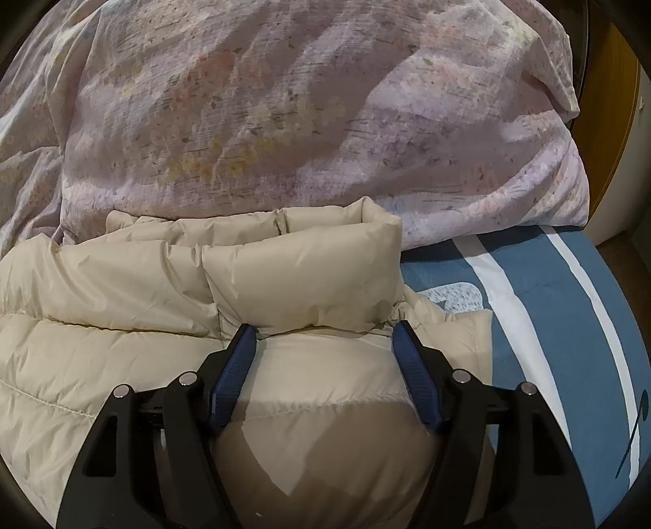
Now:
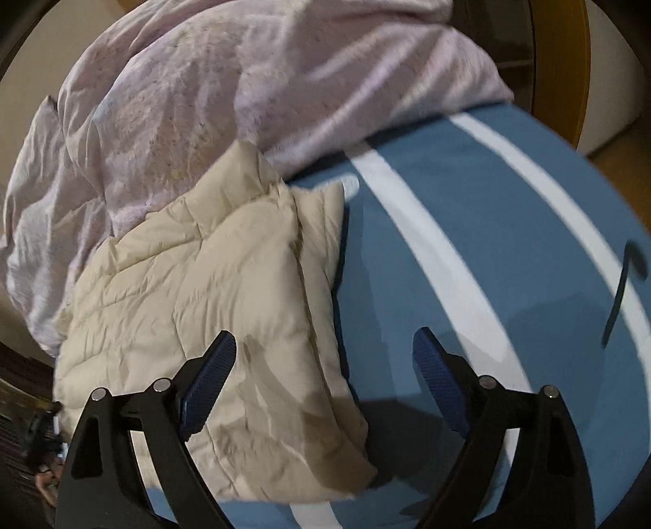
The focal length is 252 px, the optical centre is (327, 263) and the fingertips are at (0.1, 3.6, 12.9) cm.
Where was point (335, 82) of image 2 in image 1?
[505, 152]
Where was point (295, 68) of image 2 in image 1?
[501, 107]
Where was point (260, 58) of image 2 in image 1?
[462, 54]
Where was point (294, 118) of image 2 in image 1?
[437, 169]
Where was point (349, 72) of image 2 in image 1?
[523, 150]
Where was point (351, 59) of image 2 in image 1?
[532, 136]
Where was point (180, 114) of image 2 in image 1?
[261, 52]
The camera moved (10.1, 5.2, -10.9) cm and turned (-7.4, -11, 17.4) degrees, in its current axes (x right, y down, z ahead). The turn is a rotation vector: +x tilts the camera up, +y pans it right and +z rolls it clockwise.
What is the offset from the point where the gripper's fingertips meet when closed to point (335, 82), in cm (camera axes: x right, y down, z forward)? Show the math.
Same point in image 1: (505, 152)
Lens distortion: too large to triangulate
Estimated depth: about 19.5 cm
Right of the camera: about 0.8 cm
Down from the camera: about -17.2 cm
From the fingertips = (right, down, depth) - fingertips = (0.8, -17.2, 19.5) - (0.1, 3.6, 12.9) = (0.7, -20.8, 6.6) cm
Between the fingers? no
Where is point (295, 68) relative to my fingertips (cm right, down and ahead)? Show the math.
Same point in image 1: (501, 107)
Lens distortion: too large to triangulate
Estimated depth: about 17.4 cm
Right of the camera: about -2.8 cm
Down from the camera: about -17.3 cm
From the fingertips = (right, down, depth) - fingertips = (-2.8, -17.3, 17.4) - (0.1, 3.6, 12.9) = (-2.9, -20.9, 4.5) cm
Between the fingers? no
